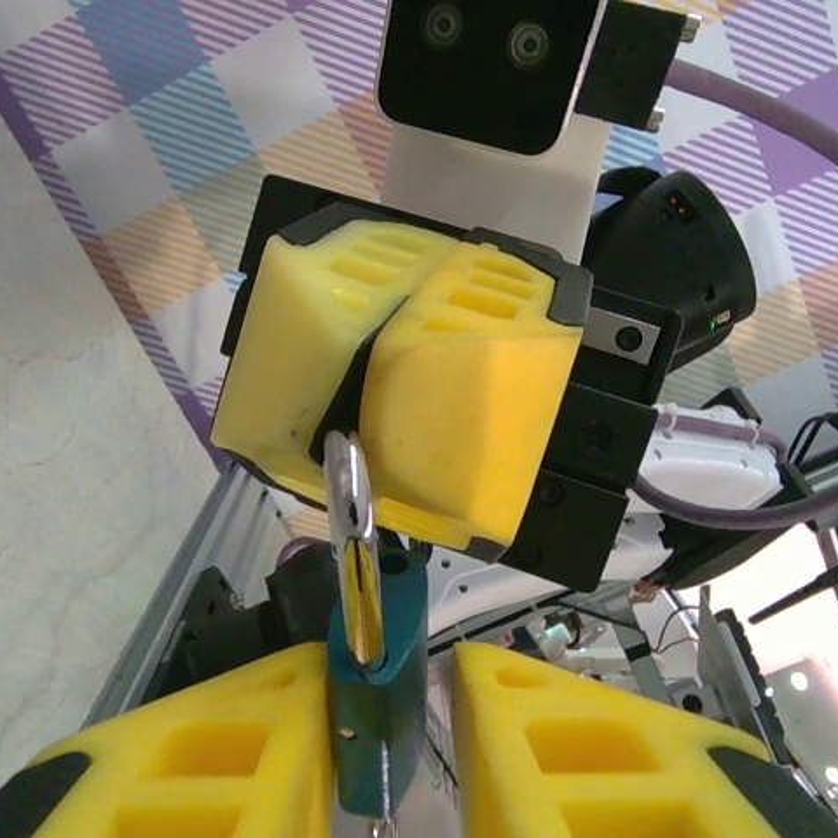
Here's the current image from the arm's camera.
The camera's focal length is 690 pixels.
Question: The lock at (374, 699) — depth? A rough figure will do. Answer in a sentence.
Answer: The distance between the camera and the lock at (374, 699) comes out to 3 inches.

